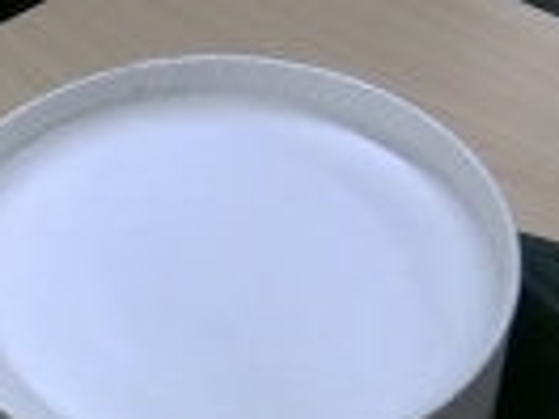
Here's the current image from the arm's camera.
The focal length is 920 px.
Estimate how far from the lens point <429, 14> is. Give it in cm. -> The camera sees point <429, 14> at a depth of 49.8 centimetres.
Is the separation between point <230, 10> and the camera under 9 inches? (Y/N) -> N
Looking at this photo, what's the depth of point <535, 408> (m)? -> Looking through the camera, point <535, 408> is about 0.091 metres away.
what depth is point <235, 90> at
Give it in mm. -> The depth of point <235, 90> is 100 millimetres.
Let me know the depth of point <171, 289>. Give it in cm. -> The z-distance from the camera to point <171, 289> is 8.1 centimetres.
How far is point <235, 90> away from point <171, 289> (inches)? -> Measured in 3D, the distance from point <235, 90> to point <171, 289> is 1.1 inches.
